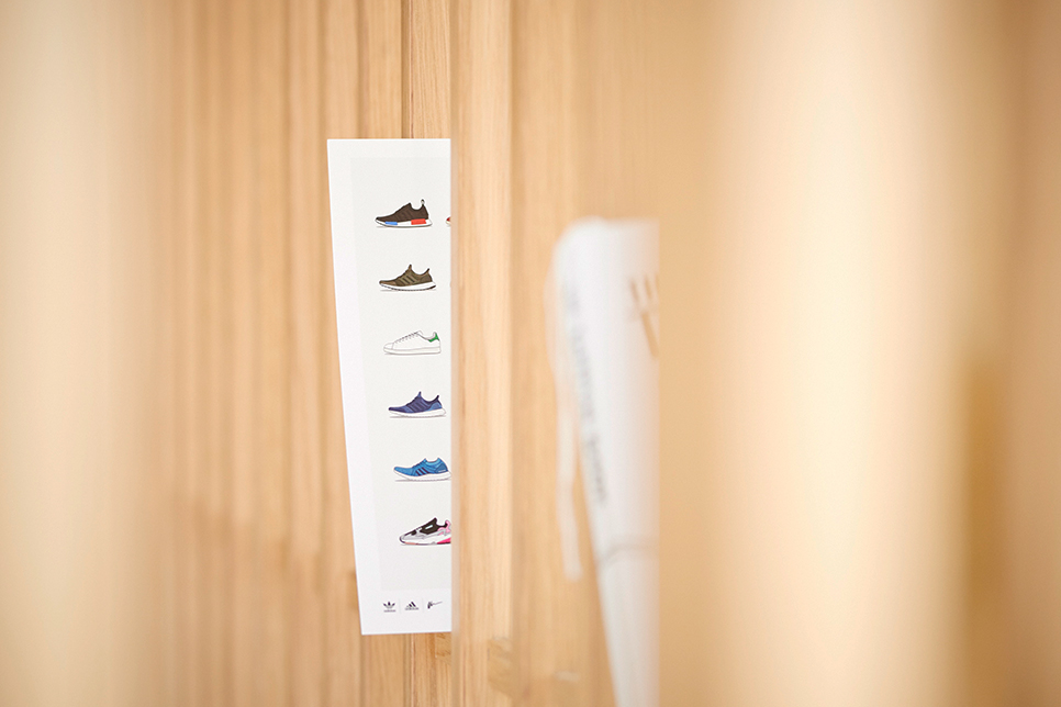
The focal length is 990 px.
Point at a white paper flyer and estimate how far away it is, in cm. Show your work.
Pixel: (395, 371)
Edges: (387, 139), (404, 632)
Apparent span = √((404 - 387)² + (632 - 139)²) = 493 px
Real span ≈ 29.5 cm
Depth = focal length · real span / apparent span = 990 · 29.5 / 493 = 59.2 cm
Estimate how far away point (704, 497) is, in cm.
26.2
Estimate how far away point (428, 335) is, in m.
0.59
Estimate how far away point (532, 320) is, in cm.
36.9
